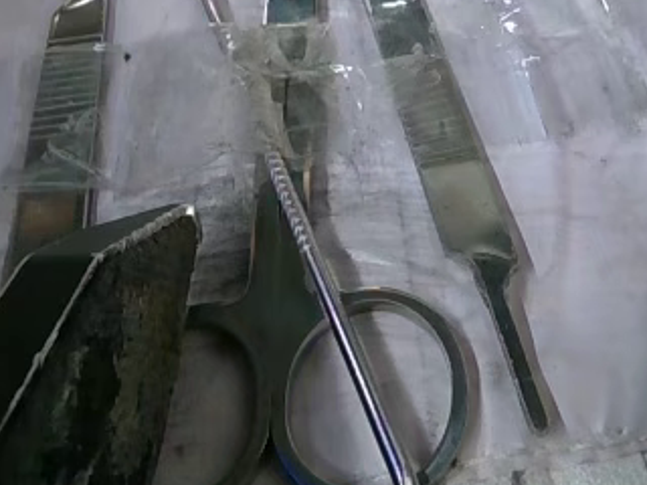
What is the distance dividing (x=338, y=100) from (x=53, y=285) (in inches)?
2.35

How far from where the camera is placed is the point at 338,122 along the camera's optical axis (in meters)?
0.118

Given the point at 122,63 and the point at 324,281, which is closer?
the point at 324,281

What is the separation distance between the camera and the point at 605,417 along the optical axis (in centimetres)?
8.7

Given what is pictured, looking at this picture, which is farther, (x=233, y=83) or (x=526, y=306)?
(x=233, y=83)

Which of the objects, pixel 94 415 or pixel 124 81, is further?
pixel 124 81

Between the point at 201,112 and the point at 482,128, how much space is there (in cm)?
4.4

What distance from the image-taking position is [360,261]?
0.103m

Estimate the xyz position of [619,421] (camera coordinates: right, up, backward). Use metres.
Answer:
(0.033, -0.020, -0.086)

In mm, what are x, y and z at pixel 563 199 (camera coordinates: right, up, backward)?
(32, 6, -101)

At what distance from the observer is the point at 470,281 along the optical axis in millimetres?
99

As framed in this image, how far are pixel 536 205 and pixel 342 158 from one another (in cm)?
2.9

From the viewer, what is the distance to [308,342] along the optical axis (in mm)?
98

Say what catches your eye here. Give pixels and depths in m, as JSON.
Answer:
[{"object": "pack", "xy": [294, 205], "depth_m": 0.110}]

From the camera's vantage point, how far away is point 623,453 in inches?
3.33

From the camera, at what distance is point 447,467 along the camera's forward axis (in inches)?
3.42

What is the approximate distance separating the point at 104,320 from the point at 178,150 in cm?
4.7

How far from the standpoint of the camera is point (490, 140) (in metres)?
0.109
